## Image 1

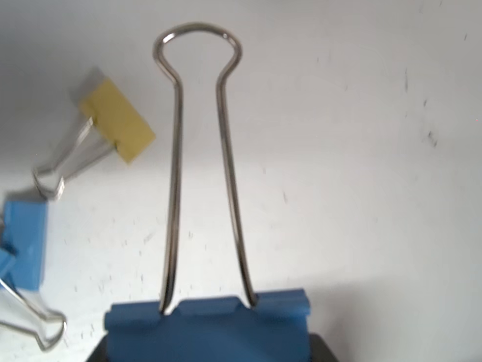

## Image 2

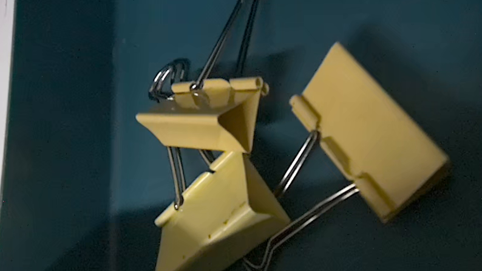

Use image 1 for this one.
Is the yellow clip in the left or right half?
left
